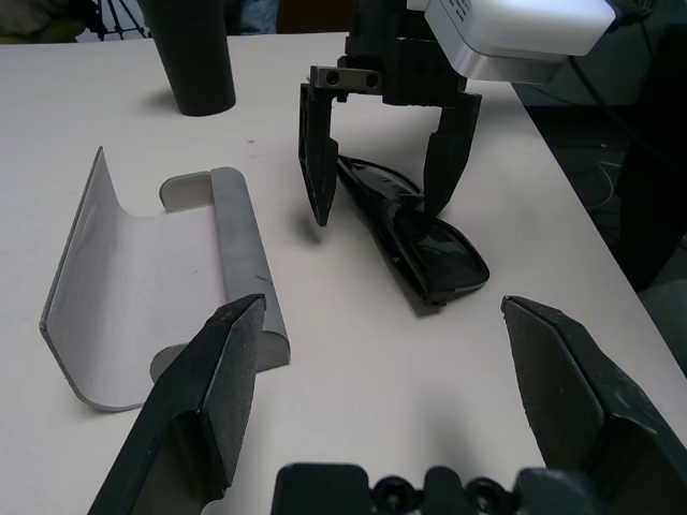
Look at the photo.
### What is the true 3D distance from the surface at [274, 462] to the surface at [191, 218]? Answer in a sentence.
A straight line from the surface at [274, 462] to the surface at [191, 218] would be 0.18 meters long.

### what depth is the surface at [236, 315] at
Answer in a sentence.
The camera sees the surface at [236, 315] at a depth of 0.10 meters.

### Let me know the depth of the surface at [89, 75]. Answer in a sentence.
From the lens, the surface at [89, 75] is about 0.57 meters away.

